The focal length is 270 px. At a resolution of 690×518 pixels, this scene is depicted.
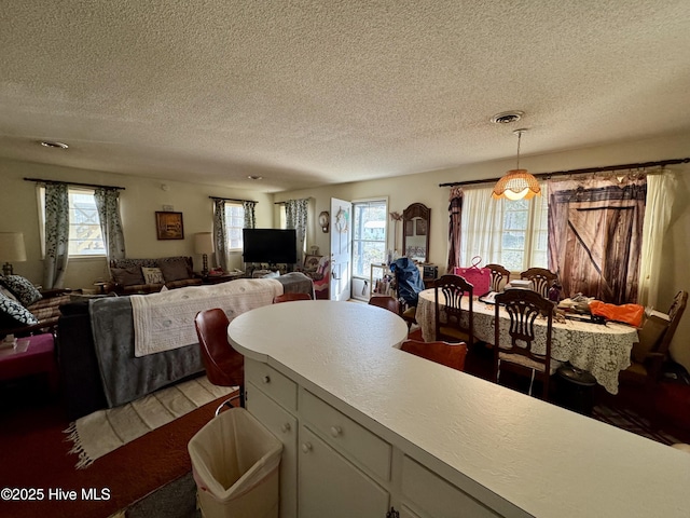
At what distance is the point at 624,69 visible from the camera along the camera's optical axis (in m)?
1.57

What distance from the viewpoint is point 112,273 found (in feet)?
14.7

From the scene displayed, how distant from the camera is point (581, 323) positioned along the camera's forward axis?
2053 millimetres

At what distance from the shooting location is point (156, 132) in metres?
2.65

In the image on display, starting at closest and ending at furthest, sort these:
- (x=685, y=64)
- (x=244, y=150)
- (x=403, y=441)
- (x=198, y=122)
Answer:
(x=403, y=441) → (x=685, y=64) → (x=198, y=122) → (x=244, y=150)

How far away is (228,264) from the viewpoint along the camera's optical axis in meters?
6.02

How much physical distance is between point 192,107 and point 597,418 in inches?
155

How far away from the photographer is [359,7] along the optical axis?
3.83 ft

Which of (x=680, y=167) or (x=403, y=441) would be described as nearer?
(x=403, y=441)

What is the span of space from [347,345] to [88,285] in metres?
5.44

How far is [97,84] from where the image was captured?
1788mm

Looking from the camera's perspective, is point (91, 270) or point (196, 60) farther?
point (91, 270)

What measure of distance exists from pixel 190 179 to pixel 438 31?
5.19 meters

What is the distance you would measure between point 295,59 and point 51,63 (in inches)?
55.5

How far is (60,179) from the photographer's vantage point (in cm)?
425

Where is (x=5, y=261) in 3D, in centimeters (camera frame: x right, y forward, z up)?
(-442, 354, -4)

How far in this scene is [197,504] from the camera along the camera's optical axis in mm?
1365

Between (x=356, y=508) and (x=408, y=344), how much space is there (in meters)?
0.67

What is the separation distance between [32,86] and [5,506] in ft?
8.11

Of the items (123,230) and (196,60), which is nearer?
(196,60)

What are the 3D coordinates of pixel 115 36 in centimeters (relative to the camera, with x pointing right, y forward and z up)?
(-114, 135, 111)

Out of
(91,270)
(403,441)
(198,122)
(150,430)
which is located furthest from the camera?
(91,270)

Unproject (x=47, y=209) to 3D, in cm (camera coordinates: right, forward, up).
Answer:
(-451, 412, 74)
